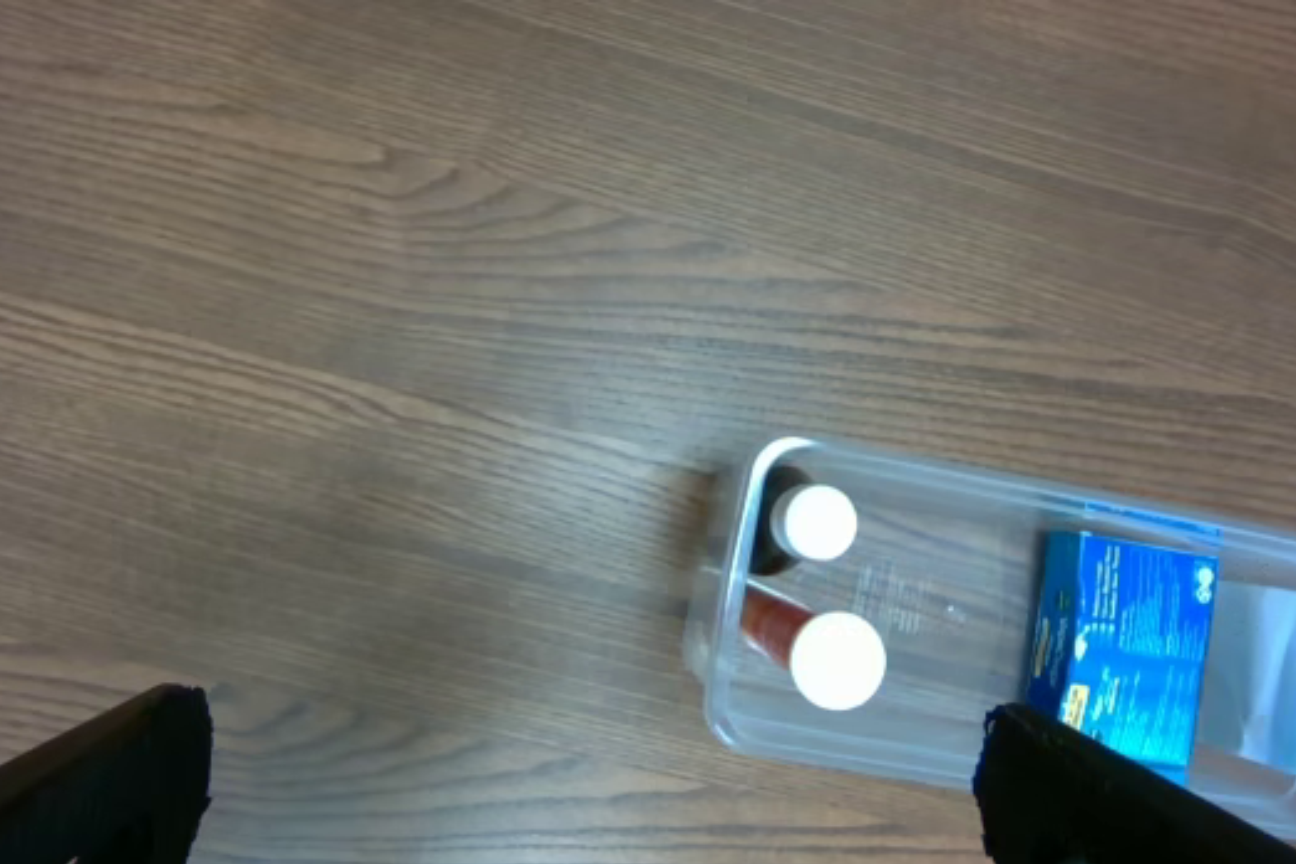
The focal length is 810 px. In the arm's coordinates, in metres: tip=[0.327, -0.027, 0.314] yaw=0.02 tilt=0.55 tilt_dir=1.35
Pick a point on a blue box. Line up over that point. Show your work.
Blue box: at (1125, 592)
Where the gripper would land: (500, 559)
Error right in the picture ≈ 0.319 m
Error up in the picture ≈ -0.015 m
Picture right, in the arm's axes = (cos(yaw), sin(yaw)) = (cos(0.02), sin(0.02)) = (1.000, 0.020)
Picture up, in the arm's axes = (-sin(yaw), cos(yaw)) = (-0.020, 1.000)
Move = error right * picture right + error up * picture up = 0.319 * (1.000, 0.020) + (-0.015) * (-0.020, 1.000) = (0.319, -0.009) m
Goal = tip + move = (0.327, -0.027) + (0.319, -0.009) = (0.646, -0.036) m
Length of the move = sqrt(0.319^2 + (-0.009)^2) = 0.319 m
Lined up before moving (within 0.02 m)? 0.319 >= 0.02, so no
